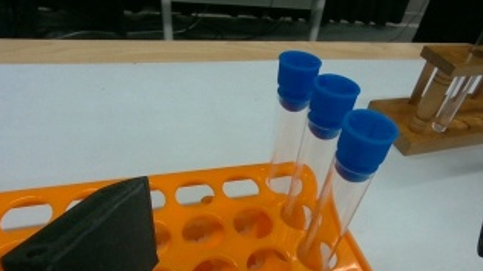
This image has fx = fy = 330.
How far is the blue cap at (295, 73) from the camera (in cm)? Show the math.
Actual span: about 2.2 cm
Edges: (285, 107), (302, 53)
Span in the image = sqrt((302 - 285)^2 + (107 - 53)^2) = 57 px
Depth = focal length * actual span / span in the image = 330 * 2.2 / 57 = 12.7 cm
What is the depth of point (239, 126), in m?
0.284
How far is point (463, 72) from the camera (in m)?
0.244
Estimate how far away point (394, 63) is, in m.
0.439
